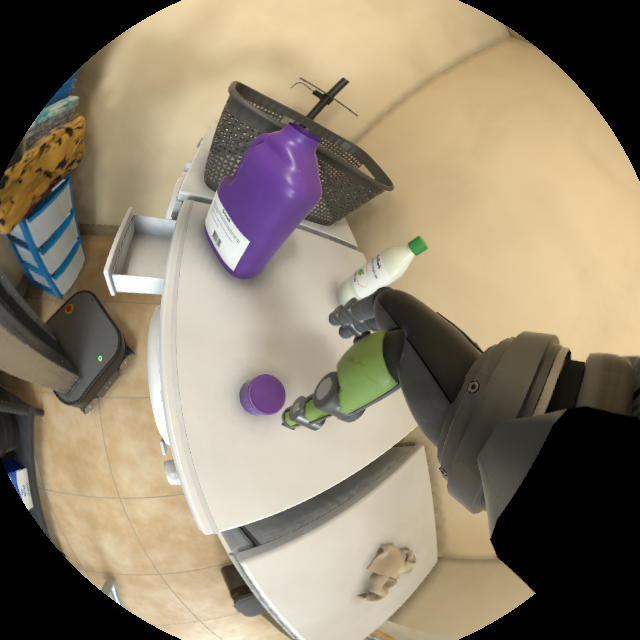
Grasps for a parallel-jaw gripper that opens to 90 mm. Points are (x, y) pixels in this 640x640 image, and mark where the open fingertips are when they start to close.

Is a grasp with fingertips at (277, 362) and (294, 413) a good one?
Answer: No

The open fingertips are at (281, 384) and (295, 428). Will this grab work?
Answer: No

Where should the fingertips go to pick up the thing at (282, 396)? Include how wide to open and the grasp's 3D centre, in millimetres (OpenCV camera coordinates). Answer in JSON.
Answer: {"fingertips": [[252, 371], [265, 421]], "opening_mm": 76, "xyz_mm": [-88, 111, 283]}

